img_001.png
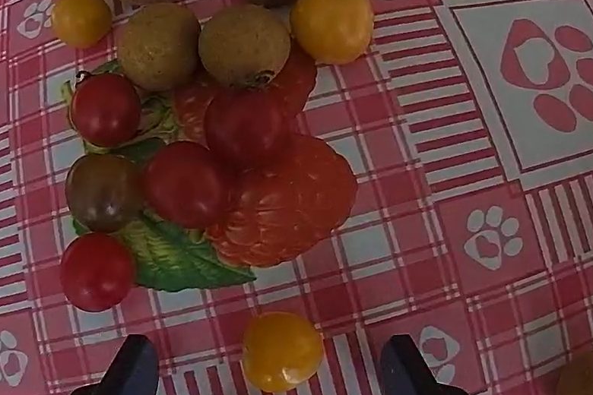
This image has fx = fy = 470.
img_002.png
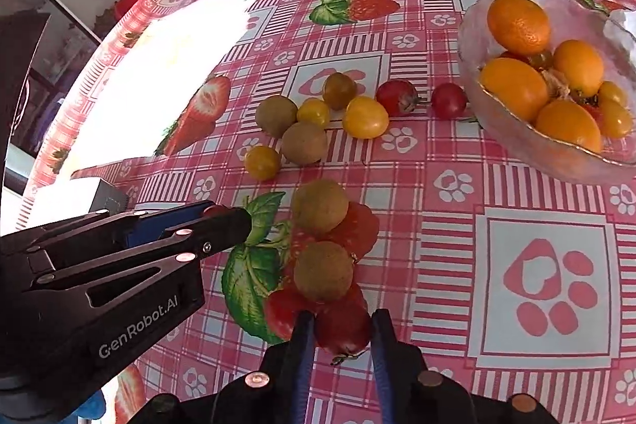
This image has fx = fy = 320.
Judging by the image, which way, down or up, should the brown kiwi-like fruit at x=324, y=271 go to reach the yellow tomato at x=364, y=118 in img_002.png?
up

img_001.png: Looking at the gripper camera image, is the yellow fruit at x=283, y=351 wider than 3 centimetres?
no

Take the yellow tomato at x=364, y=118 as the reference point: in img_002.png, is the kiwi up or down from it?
down

